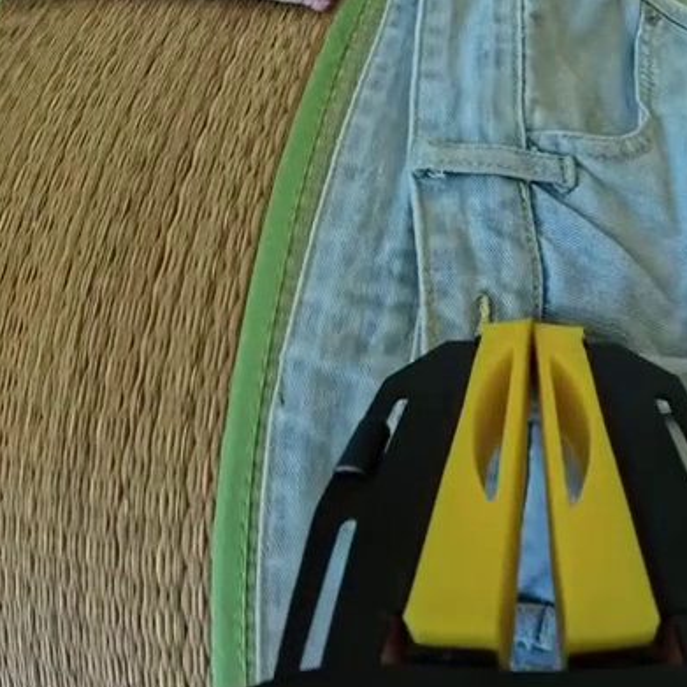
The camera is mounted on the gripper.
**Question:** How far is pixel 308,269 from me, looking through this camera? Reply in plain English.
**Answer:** From the viewpoint of this photo, pixel 308,269 is 0.188m away.

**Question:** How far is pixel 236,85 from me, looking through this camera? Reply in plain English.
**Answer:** From the viewpoint of this photo, pixel 236,85 is 0.218m away.

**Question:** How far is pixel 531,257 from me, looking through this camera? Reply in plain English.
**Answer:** From the viewpoint of this photo, pixel 531,257 is 0.171m away.

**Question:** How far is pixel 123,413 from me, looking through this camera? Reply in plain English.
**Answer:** From the viewpoint of this photo, pixel 123,413 is 0.181m away.

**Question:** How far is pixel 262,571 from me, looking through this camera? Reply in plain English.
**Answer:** From the viewpoint of this photo, pixel 262,571 is 0.161m away.

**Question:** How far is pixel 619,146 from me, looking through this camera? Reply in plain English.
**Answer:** From the viewpoint of this photo, pixel 619,146 is 0.187m away.

